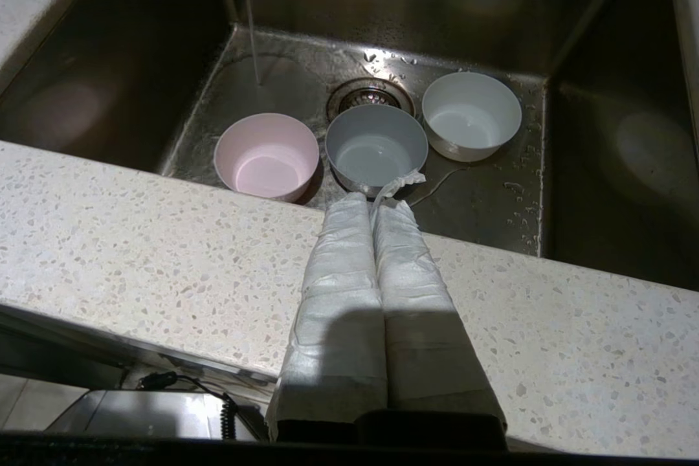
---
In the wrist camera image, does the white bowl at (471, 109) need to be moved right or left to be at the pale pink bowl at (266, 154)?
left

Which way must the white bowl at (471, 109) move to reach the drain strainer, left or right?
left

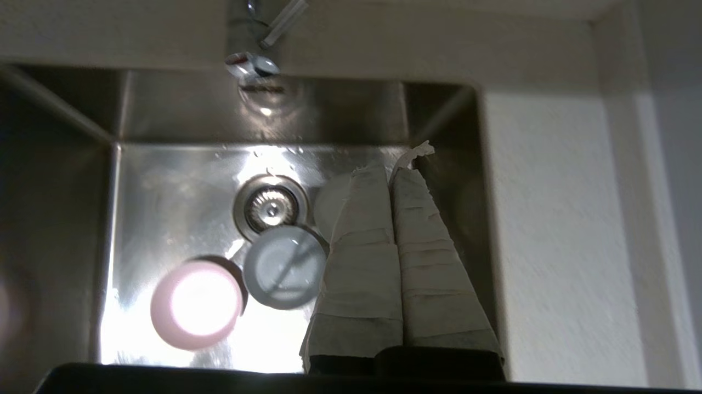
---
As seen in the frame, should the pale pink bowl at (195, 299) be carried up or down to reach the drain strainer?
up

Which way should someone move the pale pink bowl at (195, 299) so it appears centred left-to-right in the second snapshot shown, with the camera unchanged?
right

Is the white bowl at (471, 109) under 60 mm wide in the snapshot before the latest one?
nope

